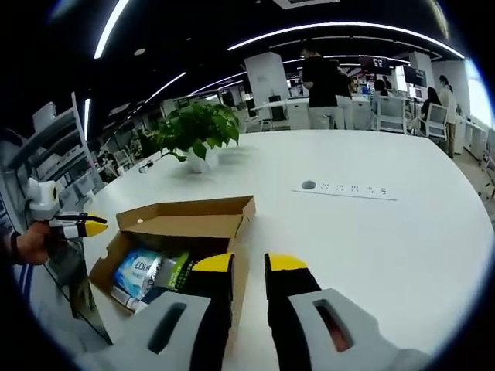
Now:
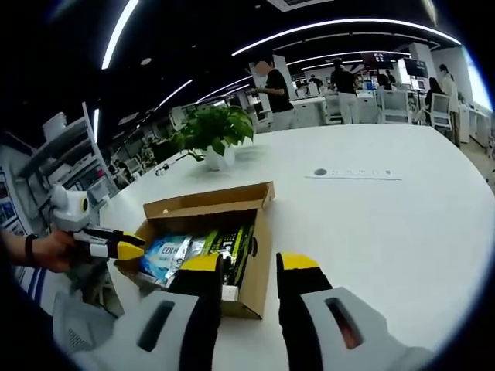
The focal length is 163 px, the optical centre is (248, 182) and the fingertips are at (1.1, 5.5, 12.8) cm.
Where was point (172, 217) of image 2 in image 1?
[145, 230]
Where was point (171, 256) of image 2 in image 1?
[143, 273]
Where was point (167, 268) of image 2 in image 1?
[139, 286]
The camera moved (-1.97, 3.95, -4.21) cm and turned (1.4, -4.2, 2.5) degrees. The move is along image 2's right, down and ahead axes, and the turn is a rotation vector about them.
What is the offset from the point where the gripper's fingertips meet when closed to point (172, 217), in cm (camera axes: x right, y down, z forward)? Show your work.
In image 1: (145, 230)
Lens distortion: too large to triangulate
Estimated depth ≈ 31.4 cm
Right of the camera ≈ -16.0 cm
Down from the camera ≈ 7.4 cm
Offset = (right, down, depth) − fingertips = (-16.0, 7.4, 31.4) − (1.1, 5.5, 12.8) = (-17.1, 1.9, 18.6) cm
If I closed now, would that point be between the fingertips? no
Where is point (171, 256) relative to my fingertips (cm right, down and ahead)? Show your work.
In image 1: (143, 273)
Lens distortion: too large to triangulate
Estimated depth ≈ 28.8 cm
Right of the camera ≈ -16.0 cm
Down from the camera ≈ 15.4 cm
Offset = (right, down, depth) − fingertips = (-16.0, 15.4, 28.8) − (1.1, 5.5, 12.8) = (-17.1, 9.9, 16.0) cm
If I closed now, would that point be between the fingertips? no
